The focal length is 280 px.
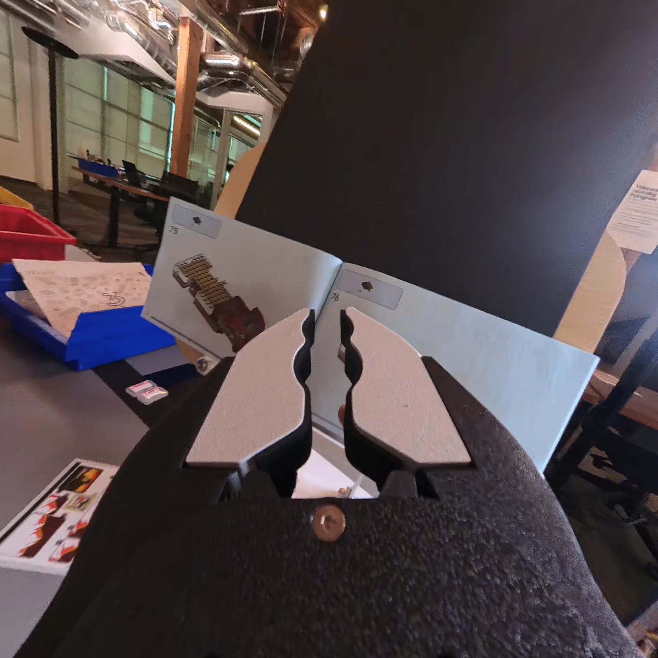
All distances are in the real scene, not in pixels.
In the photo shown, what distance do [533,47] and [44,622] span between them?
36.2 cm

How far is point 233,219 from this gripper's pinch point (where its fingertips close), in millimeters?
190

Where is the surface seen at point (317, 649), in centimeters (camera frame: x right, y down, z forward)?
(-0.2, 4.3, 3.7)

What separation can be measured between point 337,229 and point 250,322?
110 millimetres

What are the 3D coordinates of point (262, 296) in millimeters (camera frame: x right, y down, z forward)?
(-58, -28, 240)

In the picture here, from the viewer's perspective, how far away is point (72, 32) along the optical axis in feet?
14.222

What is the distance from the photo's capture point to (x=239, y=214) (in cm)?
27.1

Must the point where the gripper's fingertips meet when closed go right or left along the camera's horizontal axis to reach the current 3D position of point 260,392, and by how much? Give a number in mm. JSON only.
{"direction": "left", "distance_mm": 20}

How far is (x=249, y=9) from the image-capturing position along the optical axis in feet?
10.295

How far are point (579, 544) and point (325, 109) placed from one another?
2.057m

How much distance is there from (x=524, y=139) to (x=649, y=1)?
0.116 metres

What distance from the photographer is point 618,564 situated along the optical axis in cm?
131.2

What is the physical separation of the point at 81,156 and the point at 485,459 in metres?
4.354

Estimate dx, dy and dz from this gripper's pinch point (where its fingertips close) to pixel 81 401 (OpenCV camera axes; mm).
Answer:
(-330, 105, 224)

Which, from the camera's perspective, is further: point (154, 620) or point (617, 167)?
point (617, 167)

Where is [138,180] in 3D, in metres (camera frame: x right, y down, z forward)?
(-2.025, -1.580, 2.942)

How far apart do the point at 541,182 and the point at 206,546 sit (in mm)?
269

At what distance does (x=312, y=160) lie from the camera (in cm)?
25.1

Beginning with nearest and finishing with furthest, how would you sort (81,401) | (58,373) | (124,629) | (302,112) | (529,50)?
(124,629)
(529,50)
(302,112)
(81,401)
(58,373)

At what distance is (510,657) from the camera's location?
3.6 cm

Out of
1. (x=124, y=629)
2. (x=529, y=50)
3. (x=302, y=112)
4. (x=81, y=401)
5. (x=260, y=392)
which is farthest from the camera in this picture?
(x=81, y=401)

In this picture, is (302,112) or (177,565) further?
(302,112)

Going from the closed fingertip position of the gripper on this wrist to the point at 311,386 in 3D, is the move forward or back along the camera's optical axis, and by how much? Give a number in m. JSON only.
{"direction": "forward", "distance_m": 0.077}

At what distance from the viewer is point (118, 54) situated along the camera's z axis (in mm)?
4045

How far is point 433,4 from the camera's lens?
23.4 centimetres

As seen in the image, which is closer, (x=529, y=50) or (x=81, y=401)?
(x=529, y=50)

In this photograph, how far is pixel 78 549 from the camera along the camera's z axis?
0.163 ft
